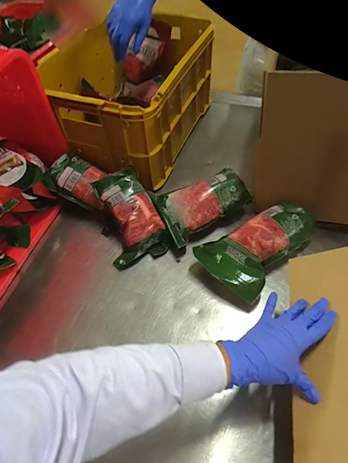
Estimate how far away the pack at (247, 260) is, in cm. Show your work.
Endpoints: (295, 205), (225, 286)
True span ≈ 22.8 cm
Span in the image = √((295 − 225)² + (286 − 205)²) = 107 px
Focal length ≈ 320 px
Depth = focal length × true span ÷ span in the image = 320 × 22.8 ÷ 107 = 68.2 cm
